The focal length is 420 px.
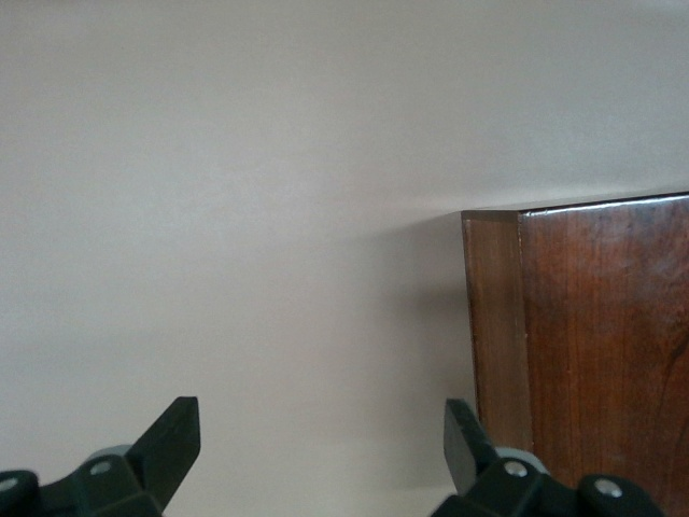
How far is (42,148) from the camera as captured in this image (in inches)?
23.11

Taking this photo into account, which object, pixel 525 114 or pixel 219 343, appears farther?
pixel 219 343

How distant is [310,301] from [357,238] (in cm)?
11.2

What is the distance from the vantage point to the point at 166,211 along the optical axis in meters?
0.592

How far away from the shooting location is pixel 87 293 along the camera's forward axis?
2.000 ft

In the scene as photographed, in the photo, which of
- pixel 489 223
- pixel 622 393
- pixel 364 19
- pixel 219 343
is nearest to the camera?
pixel 622 393

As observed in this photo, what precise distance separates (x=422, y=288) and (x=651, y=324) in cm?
27.7

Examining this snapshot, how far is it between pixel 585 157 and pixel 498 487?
1.913 feet

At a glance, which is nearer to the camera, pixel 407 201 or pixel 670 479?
pixel 670 479

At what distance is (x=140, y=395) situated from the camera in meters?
0.625

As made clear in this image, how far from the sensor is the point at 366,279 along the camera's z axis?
595 mm

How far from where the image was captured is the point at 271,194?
58.5cm

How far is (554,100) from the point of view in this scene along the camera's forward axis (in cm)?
55.8

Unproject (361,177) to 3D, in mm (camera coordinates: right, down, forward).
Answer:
(18, -119, 578)

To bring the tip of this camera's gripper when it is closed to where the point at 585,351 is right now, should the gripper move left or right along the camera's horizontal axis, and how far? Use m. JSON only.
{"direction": "right", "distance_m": 0.229}

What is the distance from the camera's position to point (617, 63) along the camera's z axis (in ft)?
1.803

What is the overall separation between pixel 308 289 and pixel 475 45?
40.1 centimetres

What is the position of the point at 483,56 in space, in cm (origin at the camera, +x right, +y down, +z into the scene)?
(18.2, -27.6, 55.4)

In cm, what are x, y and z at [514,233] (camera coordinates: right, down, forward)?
(15.3, -2.8, 38.3)

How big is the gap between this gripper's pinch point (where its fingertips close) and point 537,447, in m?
0.320

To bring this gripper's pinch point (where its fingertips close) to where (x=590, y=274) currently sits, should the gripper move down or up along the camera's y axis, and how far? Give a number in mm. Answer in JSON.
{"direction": "up", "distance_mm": 52}

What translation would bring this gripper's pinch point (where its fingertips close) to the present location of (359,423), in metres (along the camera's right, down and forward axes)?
(0.027, 0.177, 0.456)

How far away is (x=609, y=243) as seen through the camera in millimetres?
369

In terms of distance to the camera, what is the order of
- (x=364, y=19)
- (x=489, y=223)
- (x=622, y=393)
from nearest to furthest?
1. (x=622, y=393)
2. (x=489, y=223)
3. (x=364, y=19)

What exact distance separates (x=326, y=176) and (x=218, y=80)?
0.198 m

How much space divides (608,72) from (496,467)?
622 mm

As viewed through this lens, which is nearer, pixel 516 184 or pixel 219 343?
pixel 516 184
